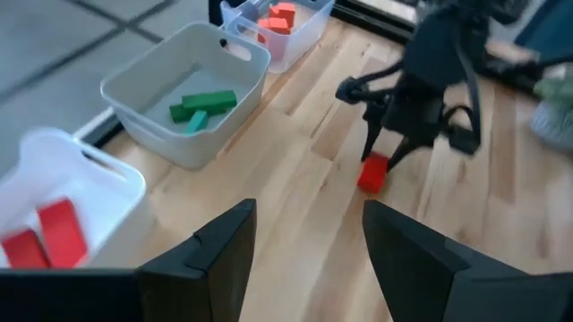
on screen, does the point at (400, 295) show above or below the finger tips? Below
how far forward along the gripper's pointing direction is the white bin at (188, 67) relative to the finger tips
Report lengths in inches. Roughly 15.5 in
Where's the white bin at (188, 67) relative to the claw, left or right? Left
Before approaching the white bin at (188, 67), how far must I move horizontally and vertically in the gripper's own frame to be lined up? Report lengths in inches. Left 6.8 in, up 1.7 in
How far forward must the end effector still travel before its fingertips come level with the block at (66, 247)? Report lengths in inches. Roughly 5.8 in
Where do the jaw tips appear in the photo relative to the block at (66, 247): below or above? Above
